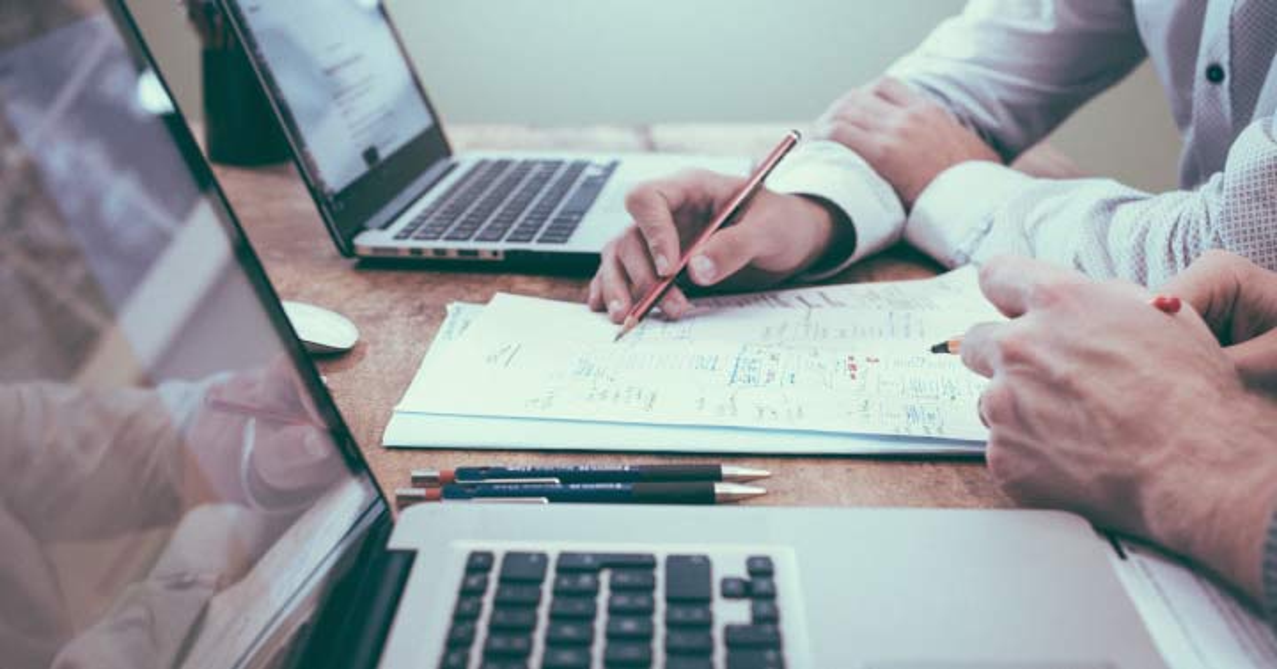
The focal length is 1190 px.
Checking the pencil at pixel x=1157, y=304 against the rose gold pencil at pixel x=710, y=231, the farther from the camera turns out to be the rose gold pencil.
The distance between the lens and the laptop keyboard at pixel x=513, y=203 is 29.6 in.
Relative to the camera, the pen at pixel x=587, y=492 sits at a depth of 18.1 in.
